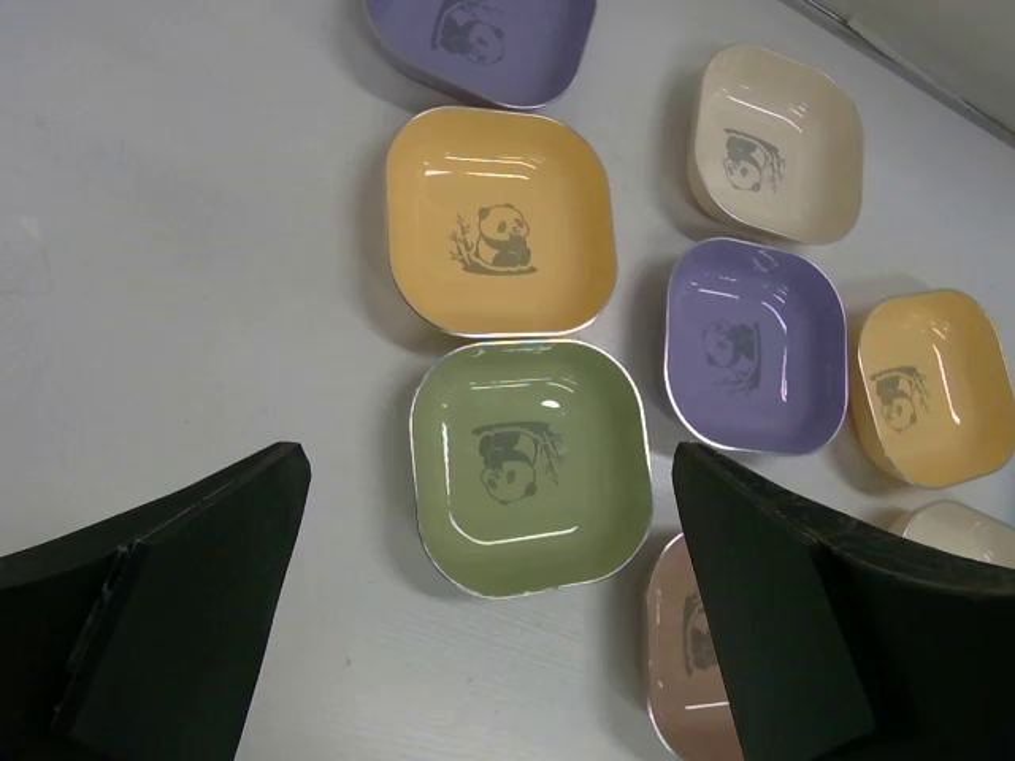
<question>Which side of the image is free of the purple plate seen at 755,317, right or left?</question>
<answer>Left</answer>
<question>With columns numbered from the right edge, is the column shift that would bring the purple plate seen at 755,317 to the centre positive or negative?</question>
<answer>Positive</answer>
